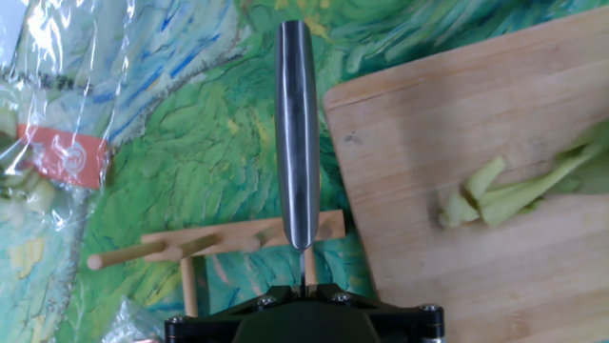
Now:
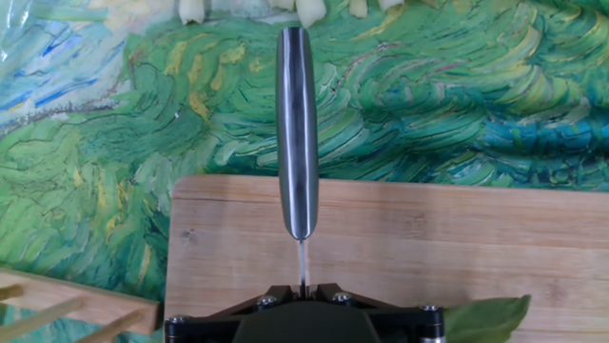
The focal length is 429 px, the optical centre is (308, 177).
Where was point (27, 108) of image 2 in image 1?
[163, 81]
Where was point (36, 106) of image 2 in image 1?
[172, 76]
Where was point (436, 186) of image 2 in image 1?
[558, 20]
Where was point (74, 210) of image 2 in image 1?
[237, 156]
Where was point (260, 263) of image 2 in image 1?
[424, 141]
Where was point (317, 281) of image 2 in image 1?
[482, 138]
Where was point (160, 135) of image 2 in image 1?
hidden
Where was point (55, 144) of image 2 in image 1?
[200, 105]
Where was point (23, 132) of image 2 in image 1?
[167, 105]
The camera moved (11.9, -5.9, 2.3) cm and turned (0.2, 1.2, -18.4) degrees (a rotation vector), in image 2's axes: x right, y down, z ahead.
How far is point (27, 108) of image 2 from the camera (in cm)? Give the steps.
Same point in image 1: (163, 81)
Lens distortion: small
Corrected for the turn = (163, 81) rotated by (-0.2, -1.2, 18.4) degrees = (191, 39)
Disparity in x = 191 - 27 = 164 px
Pixels from centre = 191 - 308 = -117 px
Depth = (focal length * move right - pixels from centre * move ahead) / disparity = (429 * 11.9 - (-117) * 2.3) / 164 = (5105.1 - (-269.1)) / 164 = 5374.2 / 164 = 32.8 cm
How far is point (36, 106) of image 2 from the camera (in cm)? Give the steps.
Same point in image 1: (172, 76)
Lens distortion: small
Corrected for the turn = (172, 76) rotated by (-0.2, -1.2, 18.4) degrees = (201, 38)
Disparity in x = 201 - 36 = 165 px
Pixels from centre = 201 - 308 = -107 px
Depth = (focal length * move right - pixels from centre * move ahead) / disparity = (429 * 11.9 - (-107) * 2.3) / 165 = (5105.1 - (-246.1)) / 165 = 5351.2 / 165 = 32.4 cm
